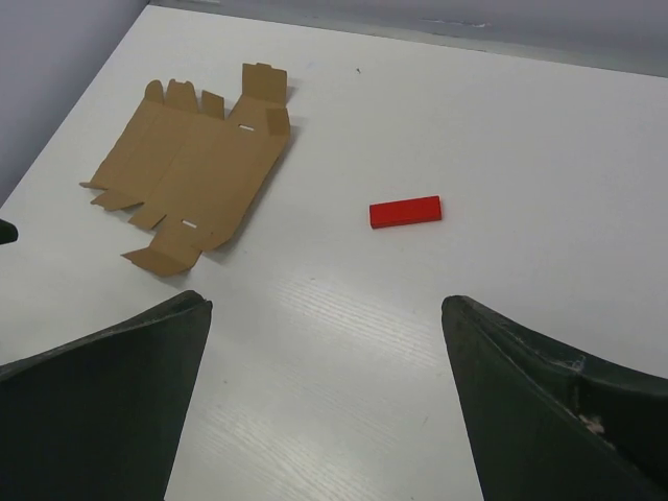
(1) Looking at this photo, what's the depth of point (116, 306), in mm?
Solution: It's roughly 580 millimeters from the lens.
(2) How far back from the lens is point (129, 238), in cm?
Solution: About 62 centimeters.
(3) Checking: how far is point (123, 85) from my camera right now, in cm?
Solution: Close to 76 centimeters.
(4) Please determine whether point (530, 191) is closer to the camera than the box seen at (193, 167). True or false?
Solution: True.
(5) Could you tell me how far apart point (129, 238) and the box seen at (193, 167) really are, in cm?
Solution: Approximately 14 centimeters.
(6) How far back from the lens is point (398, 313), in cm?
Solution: About 47 centimeters.
